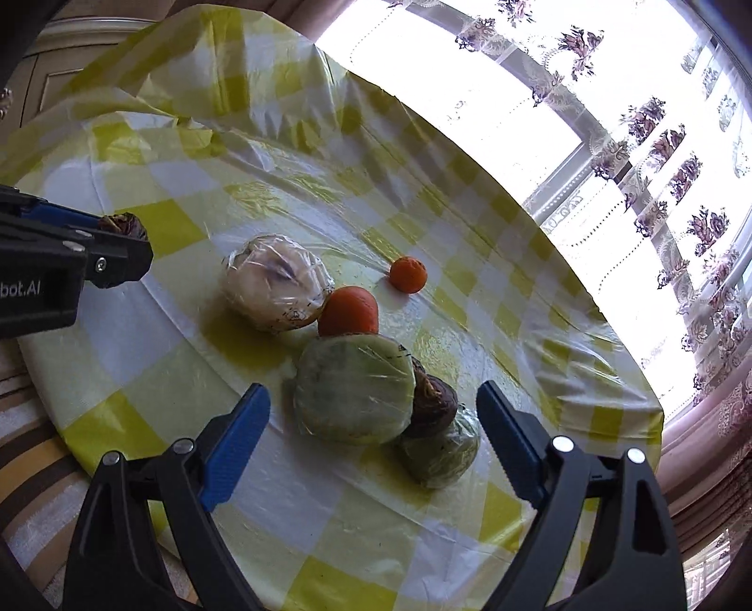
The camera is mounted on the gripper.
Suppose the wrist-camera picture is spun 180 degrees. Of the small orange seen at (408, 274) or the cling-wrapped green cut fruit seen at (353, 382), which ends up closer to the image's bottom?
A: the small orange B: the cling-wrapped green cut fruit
A
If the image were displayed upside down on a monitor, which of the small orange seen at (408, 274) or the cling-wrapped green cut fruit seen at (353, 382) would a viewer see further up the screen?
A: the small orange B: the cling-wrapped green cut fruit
B
